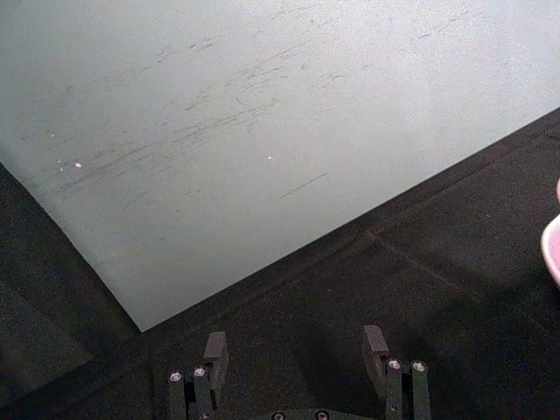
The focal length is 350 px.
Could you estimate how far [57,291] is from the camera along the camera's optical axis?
585 mm

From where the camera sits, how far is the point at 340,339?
1.020 feet

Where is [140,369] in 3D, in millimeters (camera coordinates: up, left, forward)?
(-176, 150, 365)

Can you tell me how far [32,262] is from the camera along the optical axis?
56.1cm

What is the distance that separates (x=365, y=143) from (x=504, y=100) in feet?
1.400

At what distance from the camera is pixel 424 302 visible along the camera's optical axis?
0.316 meters

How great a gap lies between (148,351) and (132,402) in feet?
0.202

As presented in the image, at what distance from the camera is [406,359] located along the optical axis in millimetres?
278

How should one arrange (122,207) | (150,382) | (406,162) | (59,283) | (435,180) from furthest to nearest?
(406,162)
(122,207)
(59,283)
(435,180)
(150,382)

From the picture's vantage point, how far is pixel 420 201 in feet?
1.426

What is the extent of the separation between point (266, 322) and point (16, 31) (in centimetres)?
57.9

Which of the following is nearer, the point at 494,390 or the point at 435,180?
the point at 494,390

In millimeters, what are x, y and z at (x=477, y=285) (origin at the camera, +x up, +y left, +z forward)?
(-74, -179, 313)

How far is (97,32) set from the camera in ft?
1.839

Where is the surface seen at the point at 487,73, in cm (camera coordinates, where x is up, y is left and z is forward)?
(32.6, -51.3, 84.9)

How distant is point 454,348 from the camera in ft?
0.895

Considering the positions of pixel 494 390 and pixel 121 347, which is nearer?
pixel 494 390

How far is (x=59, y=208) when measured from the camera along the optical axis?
2.040 feet

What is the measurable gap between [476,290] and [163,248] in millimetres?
578

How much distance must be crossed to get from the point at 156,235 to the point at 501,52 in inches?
36.32

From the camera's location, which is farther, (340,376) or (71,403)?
(71,403)

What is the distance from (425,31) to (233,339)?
0.756 meters

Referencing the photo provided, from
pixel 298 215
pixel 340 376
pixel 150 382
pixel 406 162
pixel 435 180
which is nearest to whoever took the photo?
pixel 340 376
